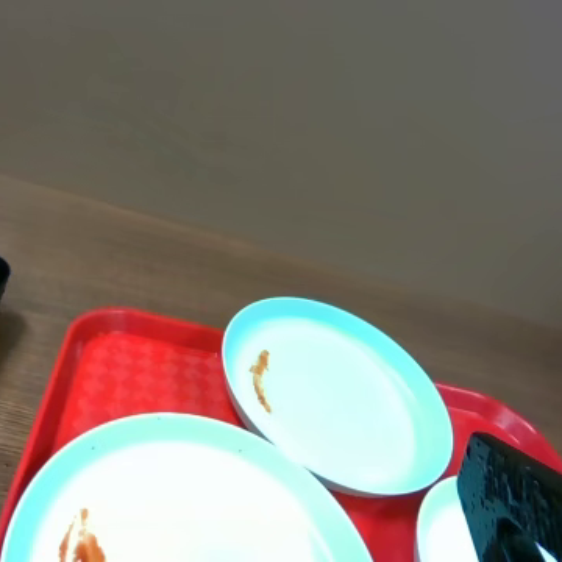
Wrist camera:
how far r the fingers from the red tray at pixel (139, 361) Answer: 28.6cm
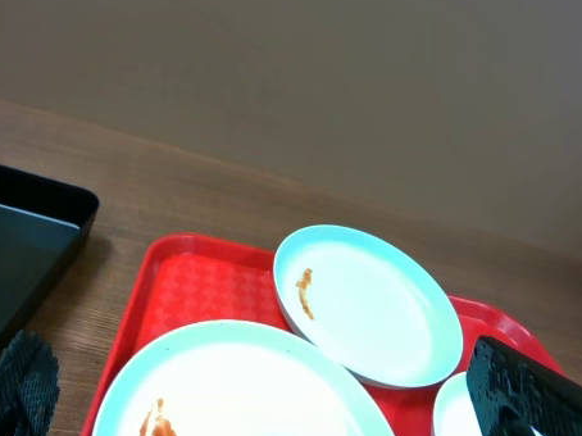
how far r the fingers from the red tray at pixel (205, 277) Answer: 28.6cm
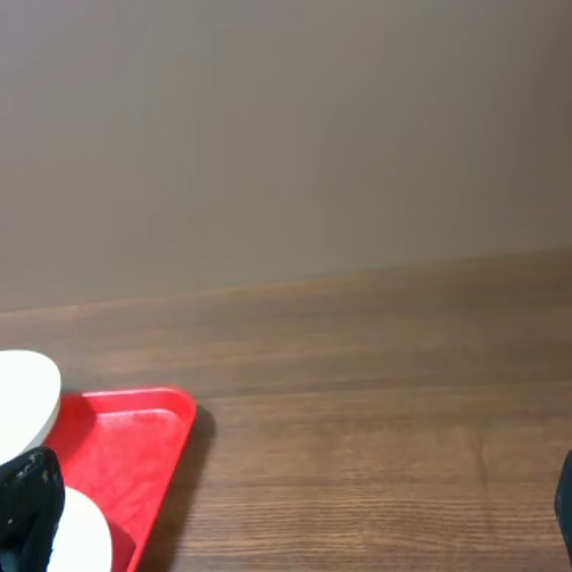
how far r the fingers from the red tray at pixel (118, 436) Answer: 36.0cm
